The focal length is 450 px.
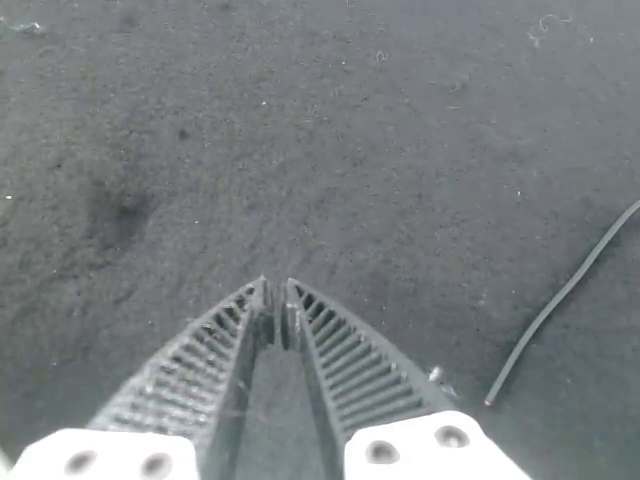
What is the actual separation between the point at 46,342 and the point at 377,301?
0.416ft

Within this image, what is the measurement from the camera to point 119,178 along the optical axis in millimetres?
203

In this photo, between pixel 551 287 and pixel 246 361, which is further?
pixel 551 287

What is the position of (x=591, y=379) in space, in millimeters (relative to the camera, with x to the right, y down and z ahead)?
(100, 53, 164)

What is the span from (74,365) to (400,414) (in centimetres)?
13.5

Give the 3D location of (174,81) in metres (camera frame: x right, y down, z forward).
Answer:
(-0.069, -0.075, 0.226)

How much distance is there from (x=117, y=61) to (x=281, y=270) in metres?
0.142

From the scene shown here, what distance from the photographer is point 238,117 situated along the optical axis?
8.52 inches

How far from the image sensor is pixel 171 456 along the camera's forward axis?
73mm

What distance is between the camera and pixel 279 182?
201 mm

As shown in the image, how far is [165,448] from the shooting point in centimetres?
7.4

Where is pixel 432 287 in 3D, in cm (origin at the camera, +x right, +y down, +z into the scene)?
(4.7, 2.1, 18.0)

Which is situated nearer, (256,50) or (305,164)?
(305,164)

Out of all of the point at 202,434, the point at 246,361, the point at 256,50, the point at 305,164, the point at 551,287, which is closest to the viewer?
the point at 202,434

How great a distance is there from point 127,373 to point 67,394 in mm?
22

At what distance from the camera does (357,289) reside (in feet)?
0.590

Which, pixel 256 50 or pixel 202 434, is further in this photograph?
pixel 256 50

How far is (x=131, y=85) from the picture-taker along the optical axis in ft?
0.739

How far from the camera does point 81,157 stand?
20.7 cm

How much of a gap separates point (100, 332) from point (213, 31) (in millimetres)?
161

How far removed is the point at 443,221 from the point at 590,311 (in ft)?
0.211

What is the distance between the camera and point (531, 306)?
0.577 ft

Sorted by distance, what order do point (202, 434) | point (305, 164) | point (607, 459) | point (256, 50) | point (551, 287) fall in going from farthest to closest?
point (256, 50) → point (305, 164) → point (551, 287) → point (607, 459) → point (202, 434)
